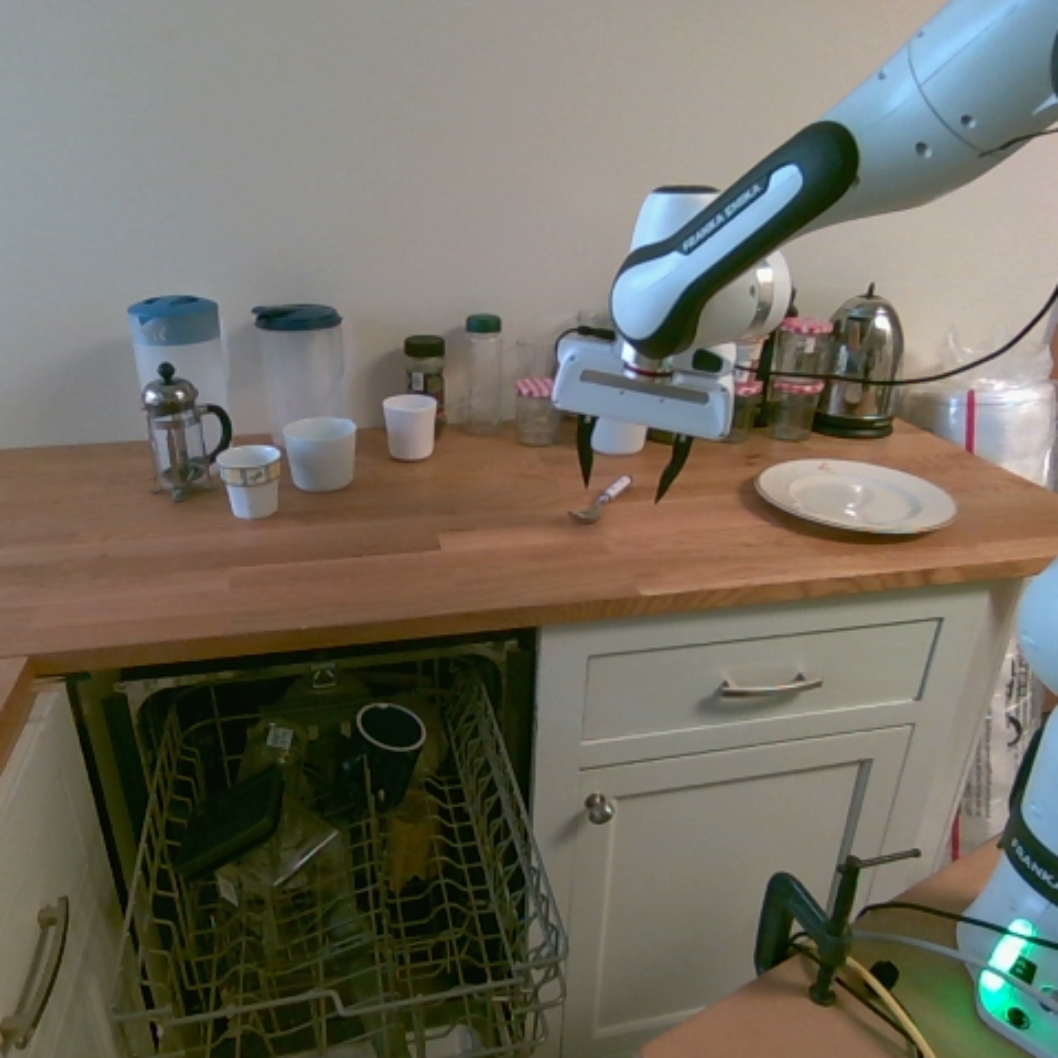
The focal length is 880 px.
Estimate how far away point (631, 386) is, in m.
0.967
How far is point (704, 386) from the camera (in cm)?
93.8
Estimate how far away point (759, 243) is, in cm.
68.3
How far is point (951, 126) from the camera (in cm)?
59.5
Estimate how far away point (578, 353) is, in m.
0.963
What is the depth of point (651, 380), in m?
0.941
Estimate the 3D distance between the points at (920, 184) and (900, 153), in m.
0.029
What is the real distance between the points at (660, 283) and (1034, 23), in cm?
29.9
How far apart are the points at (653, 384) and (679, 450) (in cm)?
8.6
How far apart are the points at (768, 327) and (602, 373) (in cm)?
19.3
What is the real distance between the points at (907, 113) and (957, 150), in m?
0.043
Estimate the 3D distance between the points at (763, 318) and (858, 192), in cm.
18.4
